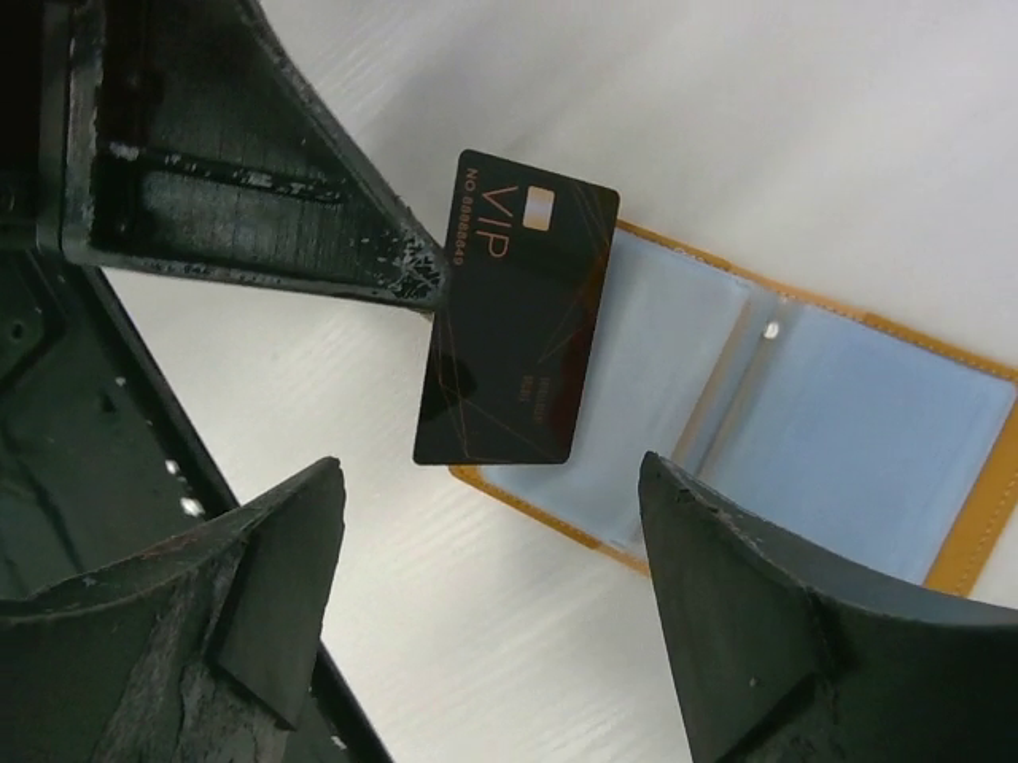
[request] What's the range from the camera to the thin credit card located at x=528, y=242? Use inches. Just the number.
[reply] 6.8
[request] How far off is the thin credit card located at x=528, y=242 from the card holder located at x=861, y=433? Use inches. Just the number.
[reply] 4.4
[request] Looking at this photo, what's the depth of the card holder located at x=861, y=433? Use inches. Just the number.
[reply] 7.2
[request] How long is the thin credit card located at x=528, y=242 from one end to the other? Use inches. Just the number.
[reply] 3.3
